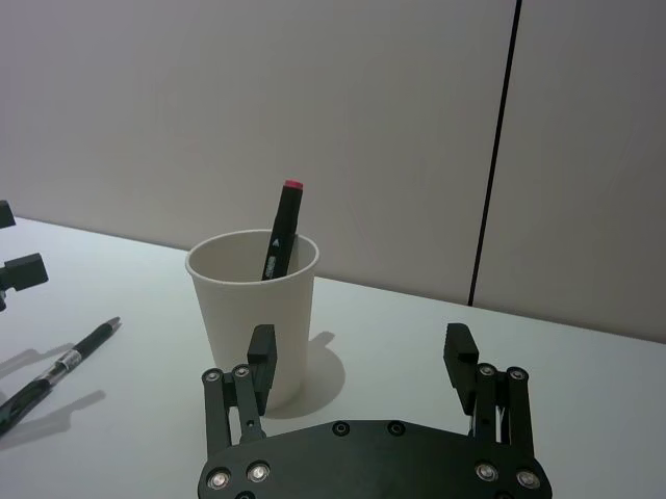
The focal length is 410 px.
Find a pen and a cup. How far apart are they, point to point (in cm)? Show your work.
Pen: at (86, 348), depth ≈ 34.4 cm
Cup: at (225, 264), depth ≈ 30.4 cm
Offset across the image ≈ 14.9 cm
Depth offset = 34.4 - 30.4 = 4.0 cm
Distance = sqrt(offset across the image^2 + depth offset^2) = sqrt(14.9^2 + 4.0^2) = 15.4 cm
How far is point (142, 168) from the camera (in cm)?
53.1
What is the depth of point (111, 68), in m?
0.49
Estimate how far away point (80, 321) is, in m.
0.39
